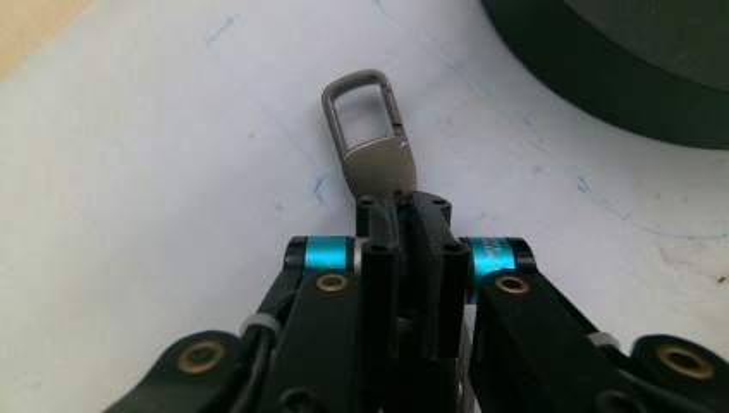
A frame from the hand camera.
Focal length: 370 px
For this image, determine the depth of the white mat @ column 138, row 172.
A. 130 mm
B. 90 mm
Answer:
A
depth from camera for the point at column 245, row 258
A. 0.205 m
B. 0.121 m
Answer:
B
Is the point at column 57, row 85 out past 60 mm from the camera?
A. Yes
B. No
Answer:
A
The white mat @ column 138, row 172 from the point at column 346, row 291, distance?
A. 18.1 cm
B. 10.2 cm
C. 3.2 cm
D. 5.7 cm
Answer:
B
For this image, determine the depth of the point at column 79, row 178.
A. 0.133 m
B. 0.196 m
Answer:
A
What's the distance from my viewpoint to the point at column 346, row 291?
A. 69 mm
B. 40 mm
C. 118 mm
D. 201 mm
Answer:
A
